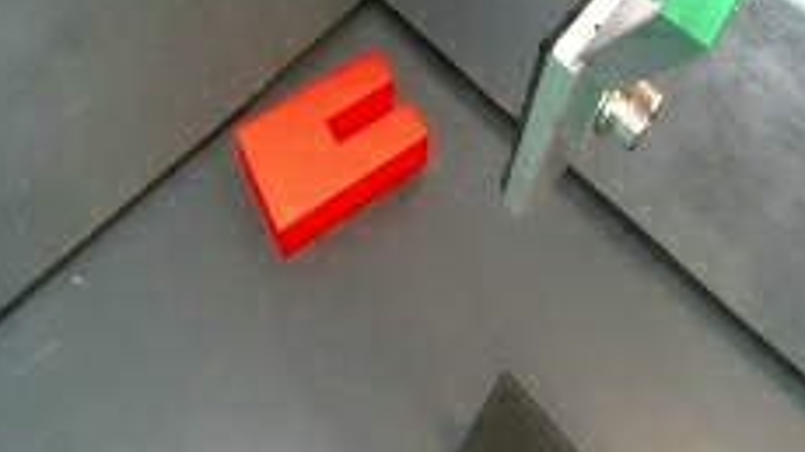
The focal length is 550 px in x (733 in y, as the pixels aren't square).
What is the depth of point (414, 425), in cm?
27.4
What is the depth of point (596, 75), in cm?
10.3
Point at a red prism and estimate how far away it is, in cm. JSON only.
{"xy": [334, 145], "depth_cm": 32.5}
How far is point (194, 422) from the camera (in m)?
0.274
